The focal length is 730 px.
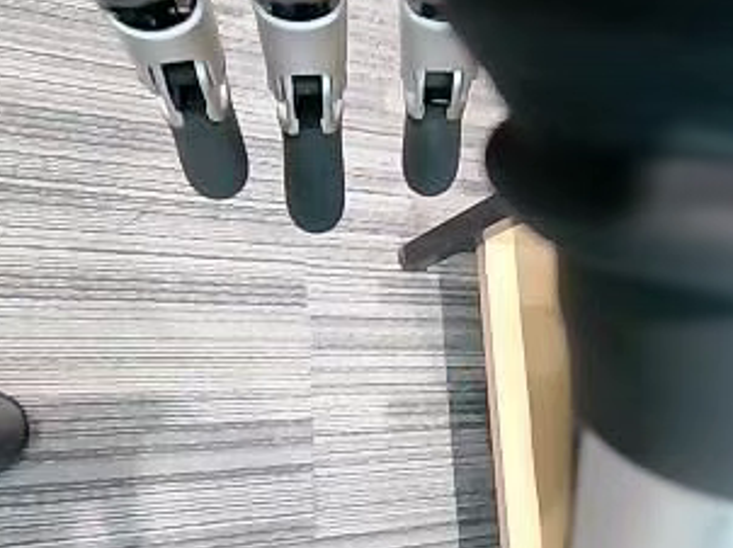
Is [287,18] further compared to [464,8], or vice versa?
[287,18]

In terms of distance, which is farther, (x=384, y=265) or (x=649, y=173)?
(x=384, y=265)

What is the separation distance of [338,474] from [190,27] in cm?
55.6

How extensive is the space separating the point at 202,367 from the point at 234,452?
0.074 meters

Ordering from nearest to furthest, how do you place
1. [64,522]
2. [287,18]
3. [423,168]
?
[287,18] < [423,168] < [64,522]

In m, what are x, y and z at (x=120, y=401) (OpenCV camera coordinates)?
(-0.191, 0.099, 0.557)

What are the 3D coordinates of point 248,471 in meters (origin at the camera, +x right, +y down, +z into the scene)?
(-0.096, 0.162, 0.586)

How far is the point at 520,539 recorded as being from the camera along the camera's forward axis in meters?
0.568

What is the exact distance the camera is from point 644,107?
2.09 inches

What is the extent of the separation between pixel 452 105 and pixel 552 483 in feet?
1.567

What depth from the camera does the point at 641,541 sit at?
0.077 metres

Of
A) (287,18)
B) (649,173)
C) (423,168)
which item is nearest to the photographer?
(649,173)

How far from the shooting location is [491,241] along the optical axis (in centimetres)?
61.4

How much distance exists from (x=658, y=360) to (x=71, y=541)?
553mm

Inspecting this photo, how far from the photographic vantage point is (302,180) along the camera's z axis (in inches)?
5.64

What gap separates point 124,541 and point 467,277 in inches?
15.20

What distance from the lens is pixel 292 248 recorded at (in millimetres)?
646

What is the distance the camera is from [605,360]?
6.9 centimetres

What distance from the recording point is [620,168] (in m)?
0.058

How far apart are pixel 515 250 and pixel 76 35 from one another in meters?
0.405

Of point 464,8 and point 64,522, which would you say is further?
point 64,522

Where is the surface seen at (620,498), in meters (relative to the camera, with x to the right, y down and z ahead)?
(0.027, 0.024, 0.076)

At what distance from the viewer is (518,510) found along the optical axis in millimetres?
572
